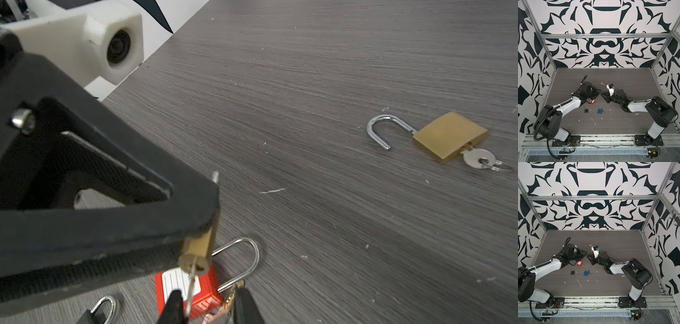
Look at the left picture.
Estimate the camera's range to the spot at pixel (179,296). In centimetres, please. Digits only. 8.6
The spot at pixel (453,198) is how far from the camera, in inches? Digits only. 8.5
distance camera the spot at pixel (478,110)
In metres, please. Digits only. 0.250
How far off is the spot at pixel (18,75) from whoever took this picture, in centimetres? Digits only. 7.4
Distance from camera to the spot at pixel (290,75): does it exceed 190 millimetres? yes
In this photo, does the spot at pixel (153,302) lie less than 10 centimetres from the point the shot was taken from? no
